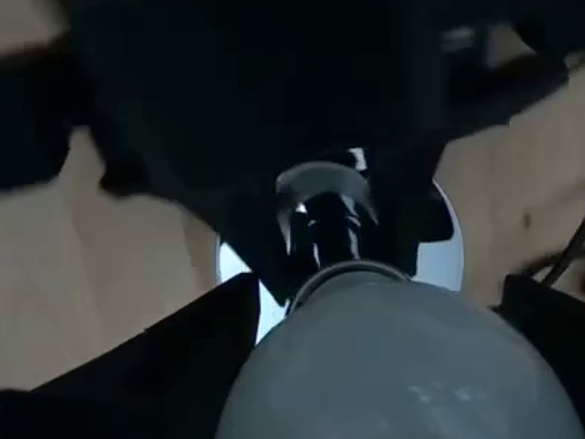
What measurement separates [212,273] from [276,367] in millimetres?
142

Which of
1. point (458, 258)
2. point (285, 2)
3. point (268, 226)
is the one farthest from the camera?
point (458, 258)

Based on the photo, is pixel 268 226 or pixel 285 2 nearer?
pixel 285 2

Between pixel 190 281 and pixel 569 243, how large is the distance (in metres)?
0.167

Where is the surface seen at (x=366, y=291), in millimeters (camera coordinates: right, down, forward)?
(12, 12, 77)

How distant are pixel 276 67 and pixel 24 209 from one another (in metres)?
0.179

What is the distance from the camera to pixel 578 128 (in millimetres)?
194

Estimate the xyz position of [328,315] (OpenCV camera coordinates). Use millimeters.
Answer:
(6, 15, 75)

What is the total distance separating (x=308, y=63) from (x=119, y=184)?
85mm

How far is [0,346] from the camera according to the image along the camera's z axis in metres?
0.218

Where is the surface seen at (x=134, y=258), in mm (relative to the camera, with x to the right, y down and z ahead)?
(-66, 16, 210)

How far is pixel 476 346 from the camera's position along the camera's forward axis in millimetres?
68

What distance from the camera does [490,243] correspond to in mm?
205

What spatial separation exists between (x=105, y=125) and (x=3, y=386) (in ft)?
0.509

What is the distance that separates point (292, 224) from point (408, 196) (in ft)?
0.149

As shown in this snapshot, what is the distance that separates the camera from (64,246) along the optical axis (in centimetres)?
20.9

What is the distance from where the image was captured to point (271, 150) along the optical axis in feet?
0.229

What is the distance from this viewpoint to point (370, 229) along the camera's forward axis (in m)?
0.176

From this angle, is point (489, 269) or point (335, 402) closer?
point (335, 402)

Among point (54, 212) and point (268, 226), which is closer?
point (268, 226)

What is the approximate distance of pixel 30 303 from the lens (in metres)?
0.214

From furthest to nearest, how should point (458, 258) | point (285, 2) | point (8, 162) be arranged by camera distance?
point (458, 258), point (8, 162), point (285, 2)

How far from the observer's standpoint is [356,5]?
61mm
